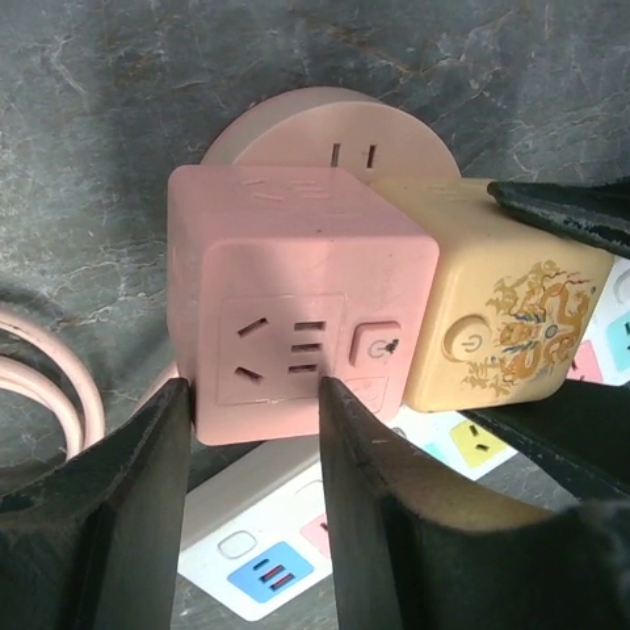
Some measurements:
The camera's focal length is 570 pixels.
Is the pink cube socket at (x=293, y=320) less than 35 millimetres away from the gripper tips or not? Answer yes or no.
yes
